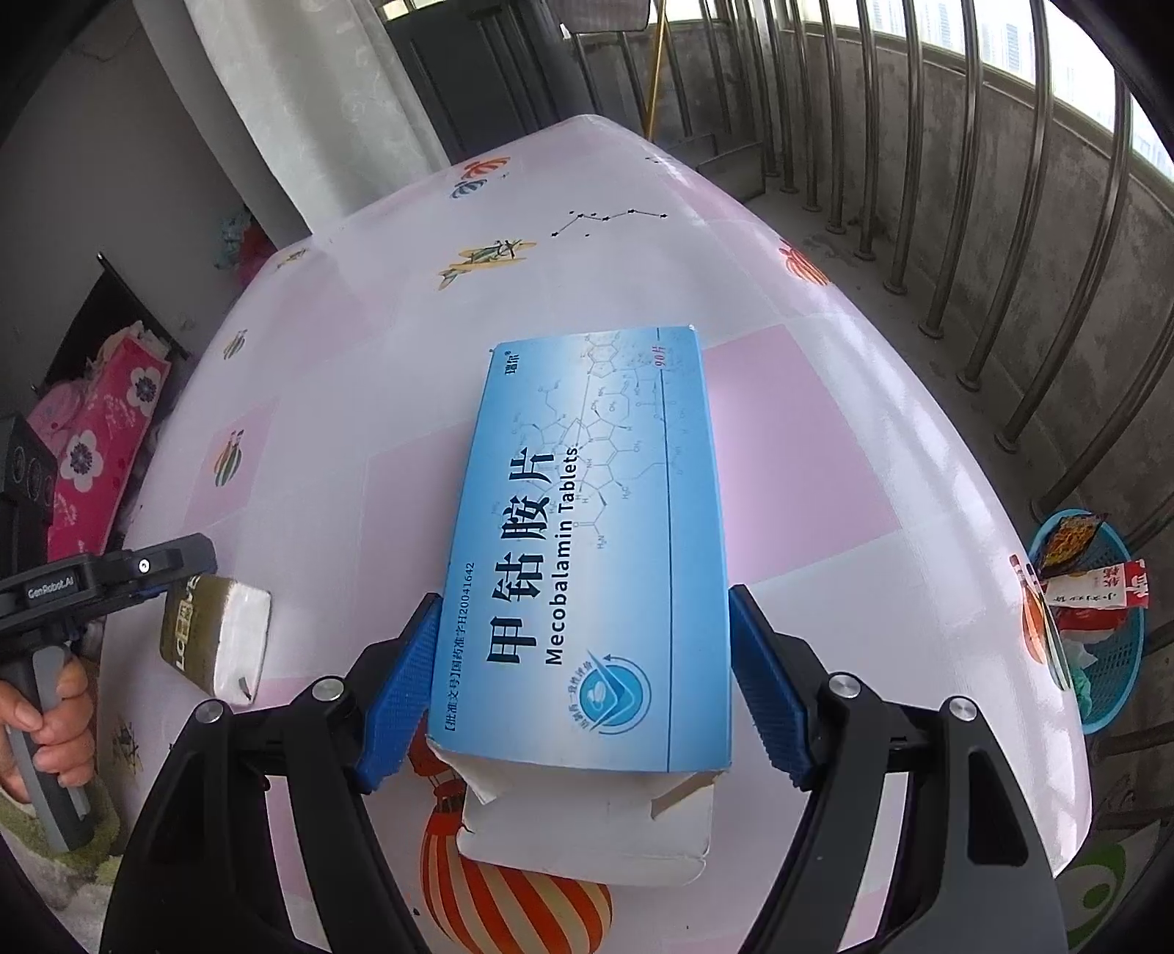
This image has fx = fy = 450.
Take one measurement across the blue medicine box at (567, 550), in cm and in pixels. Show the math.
Real size ~ 6.5 cm
Opposite edges: (451, 550), (723, 550)
Apparent size = 723 - 451 = 272 px
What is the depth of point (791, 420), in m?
0.15
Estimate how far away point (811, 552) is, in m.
0.12
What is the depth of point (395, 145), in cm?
68.2
